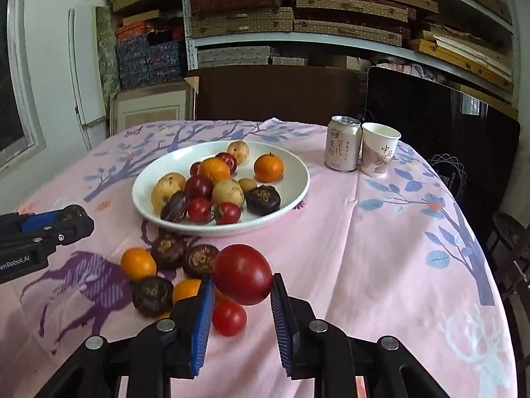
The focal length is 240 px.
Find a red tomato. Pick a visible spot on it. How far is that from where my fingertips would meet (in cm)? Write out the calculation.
Where the fingertips would meet: at (245, 286), depth ~ 12.9 cm
Red tomato: at (242, 280), depth ~ 11.1 cm
Forward = object depth - fingertip depth = 11.1 - 12.9 = -1.8 cm
Right of the fingertips ~ -0.1 cm
Down from the fingertips ~ -0.8 cm
Straight-line distance = sqrt(forward**2 + right**2 + down**2) = sqrt((-1.8)**2 + (-0.1)**2 + (-0.8)**2) = 2.0 cm
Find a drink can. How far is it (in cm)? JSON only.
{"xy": [342, 144], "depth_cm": 37.0}
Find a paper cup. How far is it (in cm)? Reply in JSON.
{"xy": [379, 148], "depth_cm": 34.0}
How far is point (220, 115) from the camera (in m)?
1.195
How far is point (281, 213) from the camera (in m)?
0.260
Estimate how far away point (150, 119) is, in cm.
125.0
